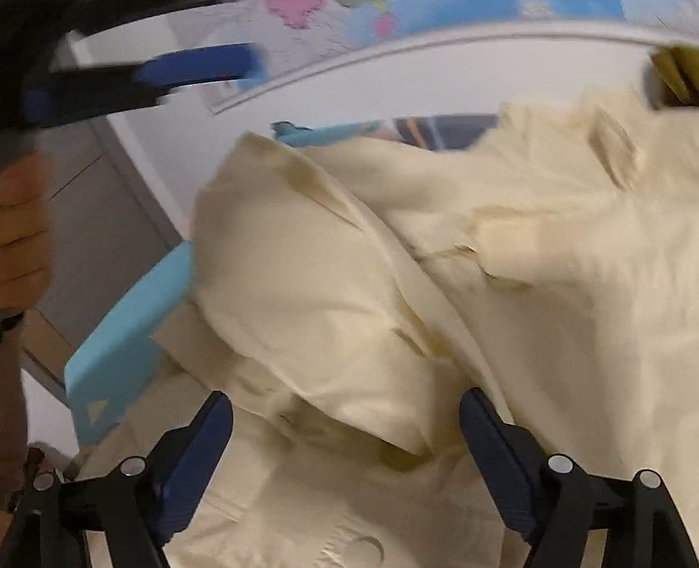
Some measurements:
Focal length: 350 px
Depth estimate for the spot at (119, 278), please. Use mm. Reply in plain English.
The depth of the spot at (119, 278) is 1201 millimetres.
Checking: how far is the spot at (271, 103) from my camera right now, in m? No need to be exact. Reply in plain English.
The z-distance from the camera to the spot at (271, 103) is 0.57 metres.
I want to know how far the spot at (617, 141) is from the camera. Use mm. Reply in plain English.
The camera sees the spot at (617, 141) at a depth of 224 millimetres.
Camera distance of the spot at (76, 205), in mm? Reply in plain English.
The spot at (76, 205) sits 1017 millimetres from the camera.
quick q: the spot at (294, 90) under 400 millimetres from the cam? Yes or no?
no
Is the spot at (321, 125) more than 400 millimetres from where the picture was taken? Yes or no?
yes
